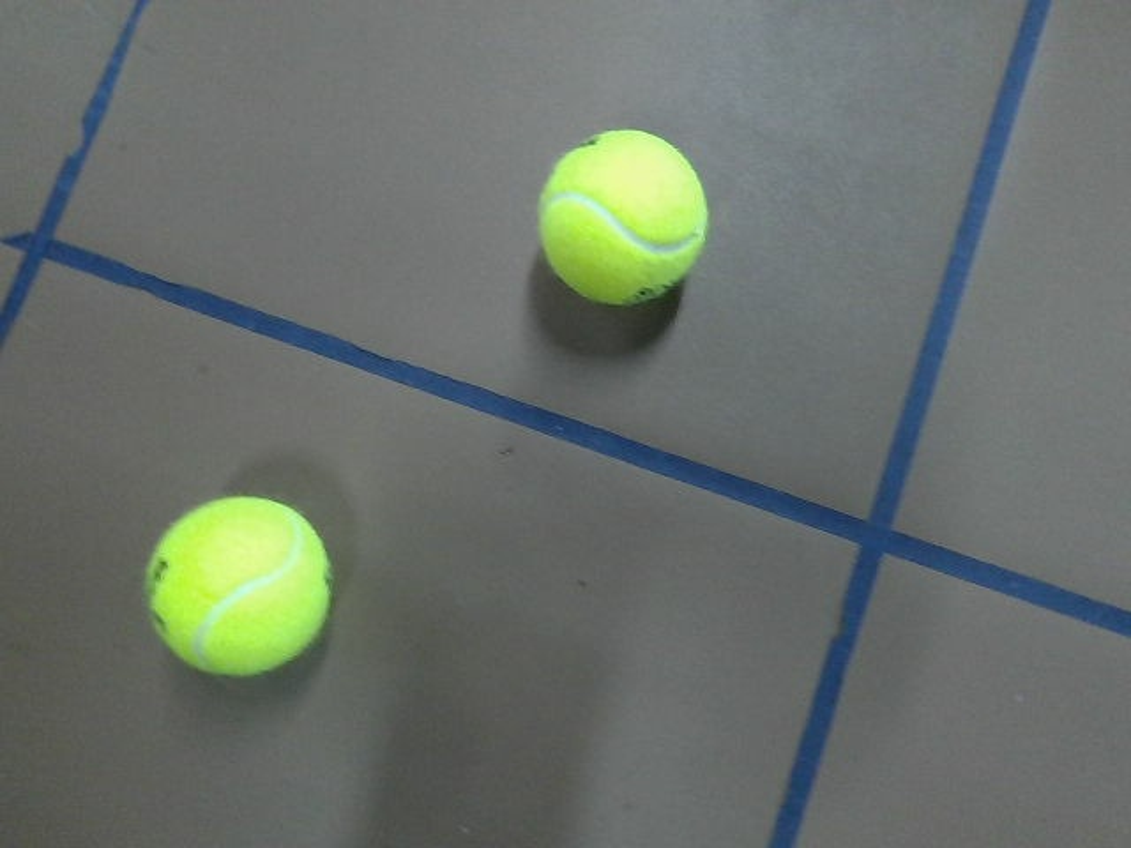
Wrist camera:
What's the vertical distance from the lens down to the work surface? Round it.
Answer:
around 14 in
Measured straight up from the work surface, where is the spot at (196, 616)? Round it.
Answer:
around 3 in
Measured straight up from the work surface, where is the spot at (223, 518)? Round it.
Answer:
around 2 in
